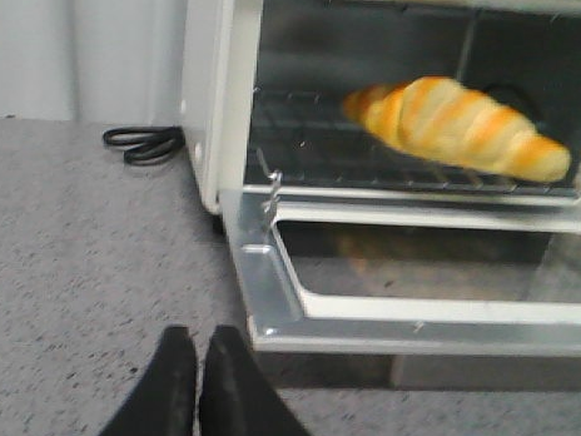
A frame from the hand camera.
[request] Calculate the distance from the oven located at (x=462, y=251) to the bread located at (x=432, y=119). (in centimeters) Tell me briefly.
[reply] About 11.1 centimeters, straight-line.
[request] Check whether the width of the bread is under 8.7 centimeters. Yes or no?
[reply] yes
[request] What length does the bread have, in centimeters? Tell me briefly.
[reply] Approximately 15.2 centimeters.
